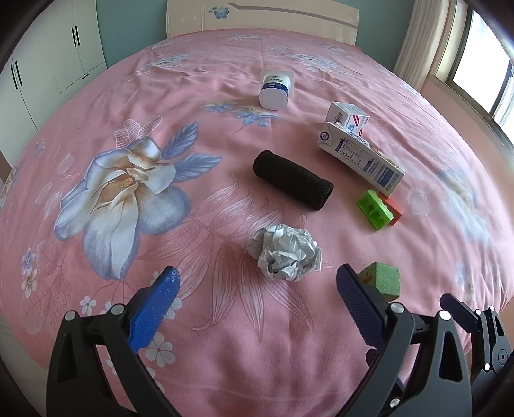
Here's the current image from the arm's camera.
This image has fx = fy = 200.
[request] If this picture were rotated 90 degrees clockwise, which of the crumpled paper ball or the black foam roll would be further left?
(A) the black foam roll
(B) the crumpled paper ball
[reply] B
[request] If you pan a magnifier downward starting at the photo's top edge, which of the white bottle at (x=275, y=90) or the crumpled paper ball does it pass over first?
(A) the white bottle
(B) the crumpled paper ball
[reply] A
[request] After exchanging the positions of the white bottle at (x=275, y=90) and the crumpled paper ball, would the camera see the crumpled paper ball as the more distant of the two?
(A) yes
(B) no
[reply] A
